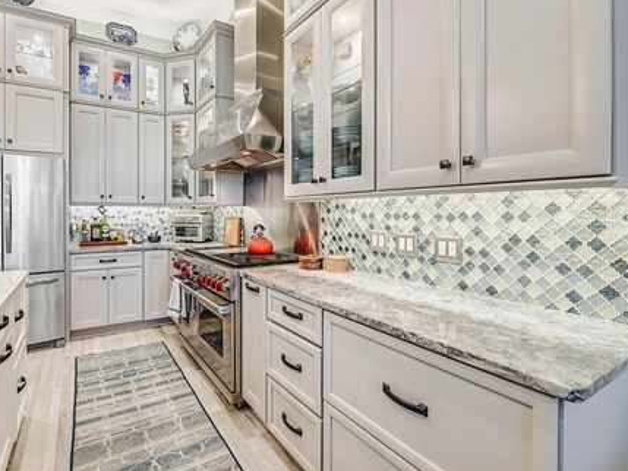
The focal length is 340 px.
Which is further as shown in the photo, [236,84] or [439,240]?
[236,84]

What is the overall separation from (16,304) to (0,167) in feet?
5.65

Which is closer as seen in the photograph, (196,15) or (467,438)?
(467,438)

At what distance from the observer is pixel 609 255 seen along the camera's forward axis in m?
1.26

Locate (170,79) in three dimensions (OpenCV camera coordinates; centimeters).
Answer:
(-166, -178, 355)

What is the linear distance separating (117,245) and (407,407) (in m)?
3.41

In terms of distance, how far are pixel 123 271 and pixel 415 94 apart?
3.18 m

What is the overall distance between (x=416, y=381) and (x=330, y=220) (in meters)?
1.36

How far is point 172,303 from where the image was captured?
302 centimetres

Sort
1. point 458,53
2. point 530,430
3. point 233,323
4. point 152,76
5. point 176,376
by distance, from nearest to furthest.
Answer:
point 530,430
point 458,53
point 233,323
point 176,376
point 152,76

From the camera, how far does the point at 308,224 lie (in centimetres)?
257

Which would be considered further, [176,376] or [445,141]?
[176,376]

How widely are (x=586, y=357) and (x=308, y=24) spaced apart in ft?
6.25

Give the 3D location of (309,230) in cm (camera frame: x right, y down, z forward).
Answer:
(-6, -5, 255)

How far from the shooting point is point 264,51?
251 centimetres

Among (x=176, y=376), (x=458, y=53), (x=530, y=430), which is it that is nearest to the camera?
(x=530, y=430)

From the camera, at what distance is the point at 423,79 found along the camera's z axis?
4.49ft

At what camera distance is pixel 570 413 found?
34.4 inches

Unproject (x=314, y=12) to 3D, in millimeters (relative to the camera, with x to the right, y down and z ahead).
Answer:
(-18, -1257, 1846)

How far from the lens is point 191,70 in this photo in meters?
3.58

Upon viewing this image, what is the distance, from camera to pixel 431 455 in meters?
1.11

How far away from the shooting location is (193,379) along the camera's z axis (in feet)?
8.24

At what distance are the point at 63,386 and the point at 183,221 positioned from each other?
6.53 feet
